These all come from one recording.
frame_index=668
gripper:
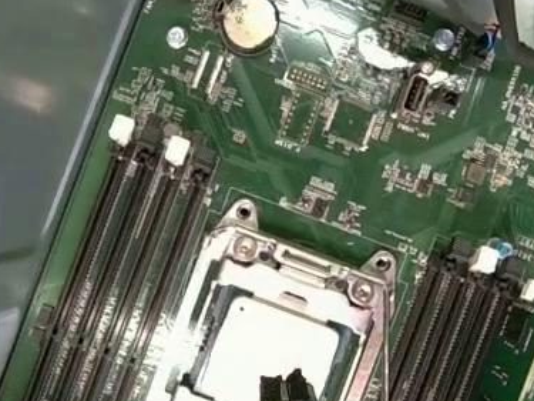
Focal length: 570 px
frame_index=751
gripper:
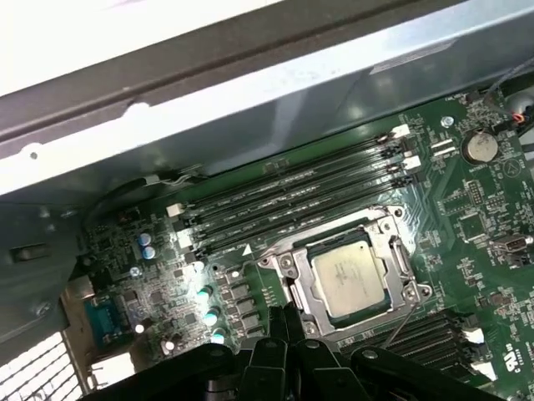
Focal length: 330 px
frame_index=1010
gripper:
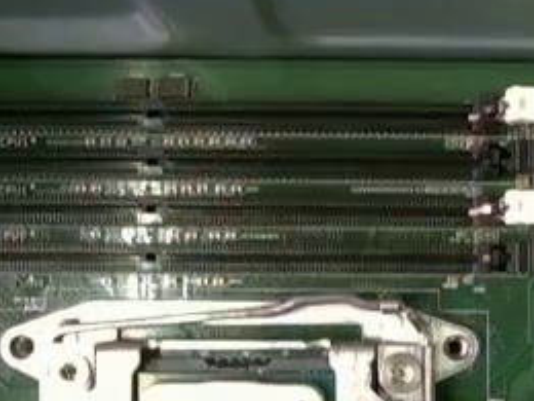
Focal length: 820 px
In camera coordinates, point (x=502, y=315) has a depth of 17.1cm.
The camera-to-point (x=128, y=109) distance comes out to 18.4cm.
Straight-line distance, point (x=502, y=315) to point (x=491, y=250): 2.0cm.
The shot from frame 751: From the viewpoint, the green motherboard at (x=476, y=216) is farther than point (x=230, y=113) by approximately 15.2cm.
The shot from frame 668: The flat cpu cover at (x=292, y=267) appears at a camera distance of 20.6cm.
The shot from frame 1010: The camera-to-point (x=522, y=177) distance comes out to 16.3cm.
